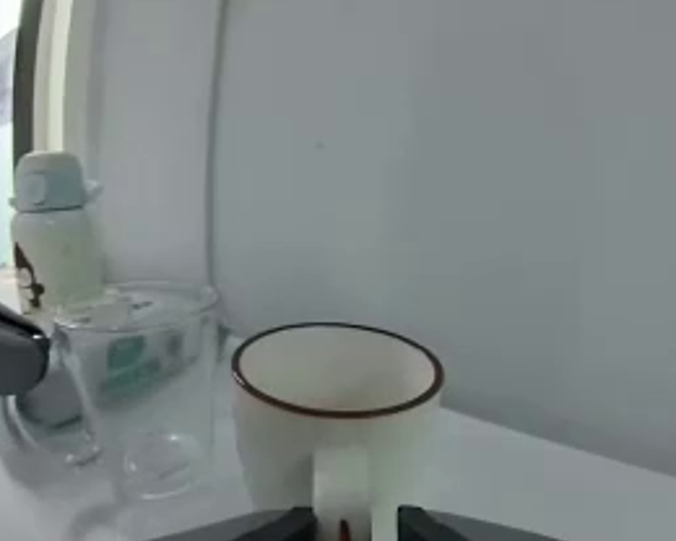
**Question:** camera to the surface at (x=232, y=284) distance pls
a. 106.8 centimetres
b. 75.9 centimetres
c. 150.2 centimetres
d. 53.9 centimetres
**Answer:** d. 53.9 centimetres

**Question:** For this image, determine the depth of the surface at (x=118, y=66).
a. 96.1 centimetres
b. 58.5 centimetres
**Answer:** b. 58.5 centimetres

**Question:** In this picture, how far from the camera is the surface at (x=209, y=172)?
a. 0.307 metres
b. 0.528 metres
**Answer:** b. 0.528 metres

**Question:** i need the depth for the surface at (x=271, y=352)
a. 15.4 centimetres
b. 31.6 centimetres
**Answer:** a. 15.4 centimetres

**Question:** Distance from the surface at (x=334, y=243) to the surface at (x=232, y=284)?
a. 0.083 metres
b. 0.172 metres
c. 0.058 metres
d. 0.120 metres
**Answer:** b. 0.172 metres

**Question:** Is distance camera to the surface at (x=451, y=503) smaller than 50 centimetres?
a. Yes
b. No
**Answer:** a. Yes

